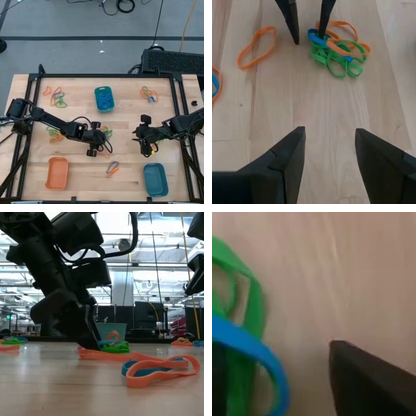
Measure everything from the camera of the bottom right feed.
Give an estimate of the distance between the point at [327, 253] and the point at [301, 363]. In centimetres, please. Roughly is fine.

3 centimetres.

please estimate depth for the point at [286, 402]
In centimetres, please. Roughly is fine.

11 centimetres.

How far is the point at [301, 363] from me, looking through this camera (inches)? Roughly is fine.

4 inches.

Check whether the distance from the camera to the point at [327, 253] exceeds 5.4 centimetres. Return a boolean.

True

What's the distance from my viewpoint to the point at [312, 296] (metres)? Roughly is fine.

0.12 metres.

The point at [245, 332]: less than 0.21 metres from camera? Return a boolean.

True

